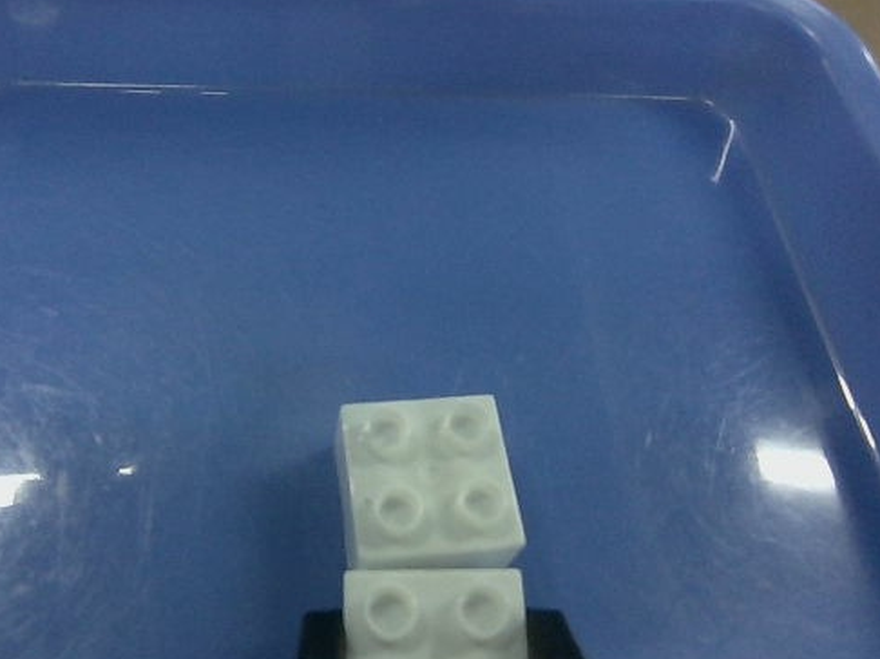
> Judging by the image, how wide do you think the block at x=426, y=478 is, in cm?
I'd say 3 centimetres.
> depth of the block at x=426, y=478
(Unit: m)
The block at x=426, y=478 sits about 0.16 metres away.
